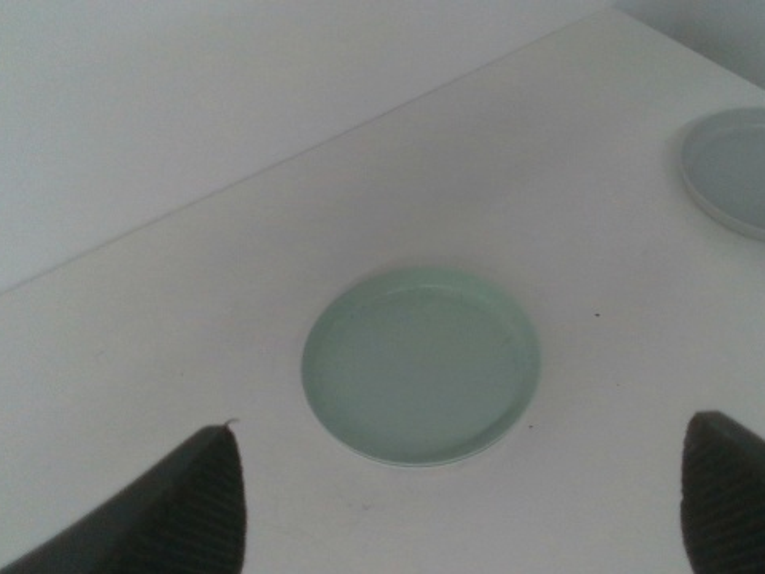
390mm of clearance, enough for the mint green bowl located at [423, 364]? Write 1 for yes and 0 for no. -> 1
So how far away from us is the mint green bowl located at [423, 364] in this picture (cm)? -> 57.0
